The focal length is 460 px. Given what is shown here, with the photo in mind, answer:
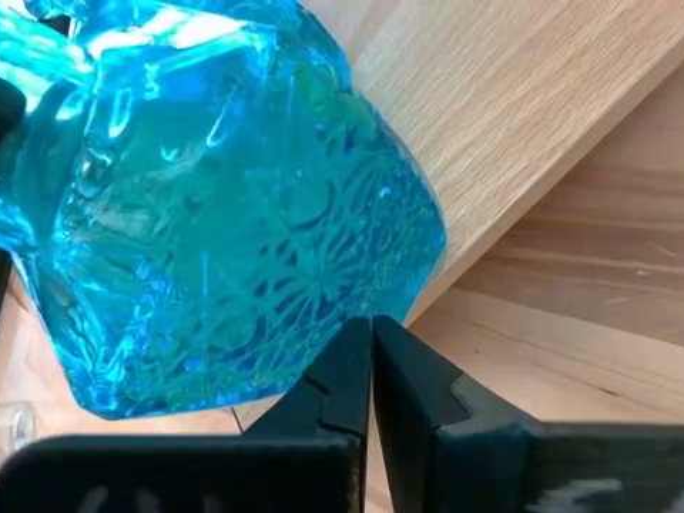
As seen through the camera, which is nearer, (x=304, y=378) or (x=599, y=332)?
(x=304, y=378)

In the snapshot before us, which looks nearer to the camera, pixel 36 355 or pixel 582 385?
pixel 582 385

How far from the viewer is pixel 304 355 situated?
117mm

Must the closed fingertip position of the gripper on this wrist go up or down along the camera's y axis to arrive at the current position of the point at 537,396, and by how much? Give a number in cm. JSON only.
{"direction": "down", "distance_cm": 3.0}

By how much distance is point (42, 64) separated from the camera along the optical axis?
0.075m

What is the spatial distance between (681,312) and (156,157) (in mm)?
152

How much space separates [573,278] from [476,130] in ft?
0.205

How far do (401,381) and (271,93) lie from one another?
5.8cm

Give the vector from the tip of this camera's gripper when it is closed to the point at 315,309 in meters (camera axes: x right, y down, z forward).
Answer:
(-0.012, -0.006, 0.004)

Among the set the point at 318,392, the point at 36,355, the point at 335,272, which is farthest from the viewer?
the point at 36,355

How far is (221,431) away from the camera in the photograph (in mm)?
255

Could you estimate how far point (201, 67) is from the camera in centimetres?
8.3

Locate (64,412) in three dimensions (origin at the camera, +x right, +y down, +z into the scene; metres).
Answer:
(-0.232, 0.130, 0.375)

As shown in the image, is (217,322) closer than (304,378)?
No

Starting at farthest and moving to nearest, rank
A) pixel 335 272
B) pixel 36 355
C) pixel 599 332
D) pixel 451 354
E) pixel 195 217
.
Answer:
pixel 36 355 → pixel 451 354 → pixel 599 332 → pixel 335 272 → pixel 195 217

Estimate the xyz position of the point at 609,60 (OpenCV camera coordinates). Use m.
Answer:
(0.070, -0.052, 0.124)

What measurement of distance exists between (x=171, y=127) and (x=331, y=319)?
0.060 metres

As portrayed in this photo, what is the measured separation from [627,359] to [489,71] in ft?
0.328

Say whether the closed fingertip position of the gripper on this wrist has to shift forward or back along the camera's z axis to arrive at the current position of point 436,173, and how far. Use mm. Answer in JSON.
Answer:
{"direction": "forward", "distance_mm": 40}

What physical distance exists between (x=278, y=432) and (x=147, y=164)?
53 millimetres

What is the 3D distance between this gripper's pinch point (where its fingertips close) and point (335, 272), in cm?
1.7

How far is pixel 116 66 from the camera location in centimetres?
8.1

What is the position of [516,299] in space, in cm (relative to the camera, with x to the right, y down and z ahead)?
(6.4, 1.6, 17.2)

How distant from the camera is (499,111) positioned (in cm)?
14.1

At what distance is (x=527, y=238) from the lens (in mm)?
174

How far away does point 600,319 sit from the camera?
6.10 inches

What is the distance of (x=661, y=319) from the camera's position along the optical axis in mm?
145
